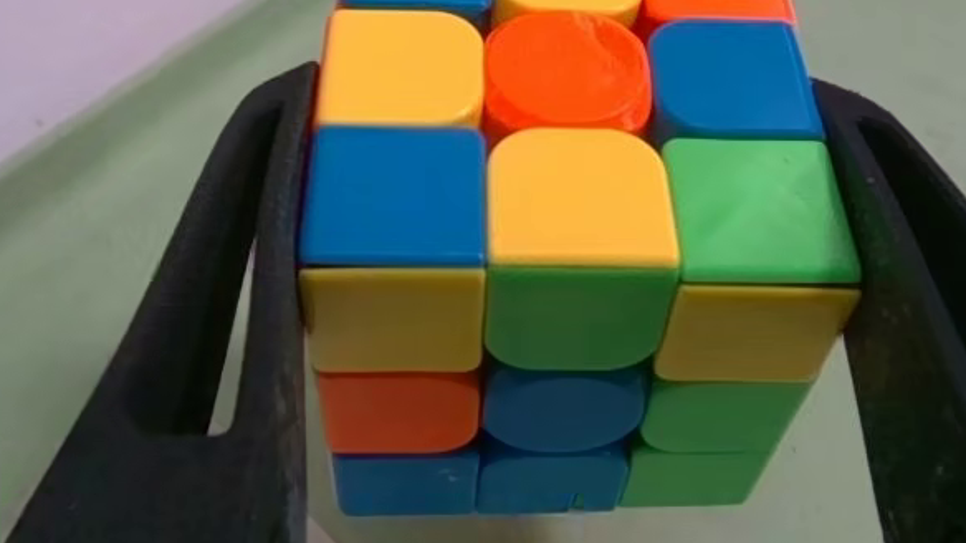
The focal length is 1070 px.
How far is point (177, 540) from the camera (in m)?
0.075
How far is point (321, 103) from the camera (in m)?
0.122
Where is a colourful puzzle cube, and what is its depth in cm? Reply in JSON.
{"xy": [584, 262], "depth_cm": 11.0}
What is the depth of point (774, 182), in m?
0.118
